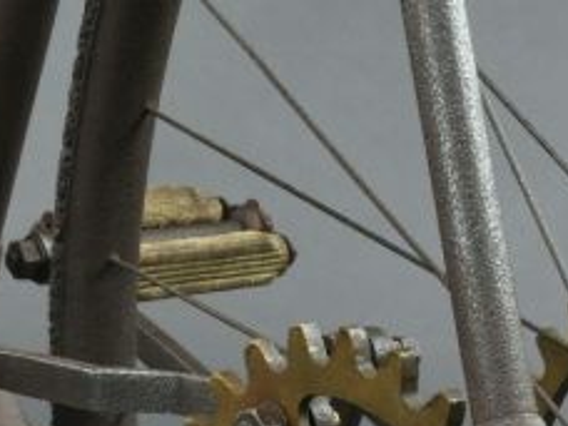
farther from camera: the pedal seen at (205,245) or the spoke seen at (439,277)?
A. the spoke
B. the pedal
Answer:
B
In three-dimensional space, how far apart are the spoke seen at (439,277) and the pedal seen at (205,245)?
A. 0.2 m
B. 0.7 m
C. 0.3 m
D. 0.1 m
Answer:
C
